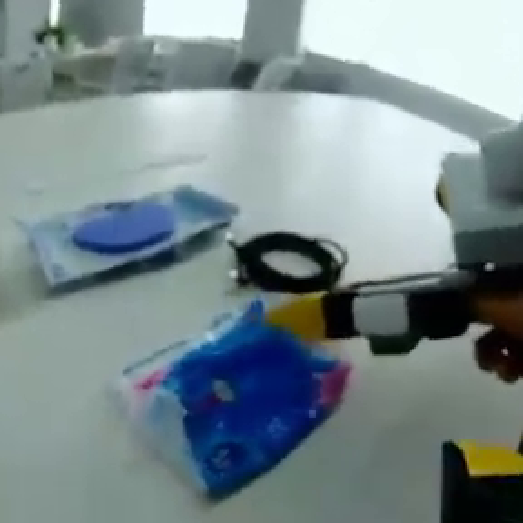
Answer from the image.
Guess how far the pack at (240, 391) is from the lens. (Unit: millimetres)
It's about 214 millimetres away.
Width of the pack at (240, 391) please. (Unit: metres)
0.088 metres wide.
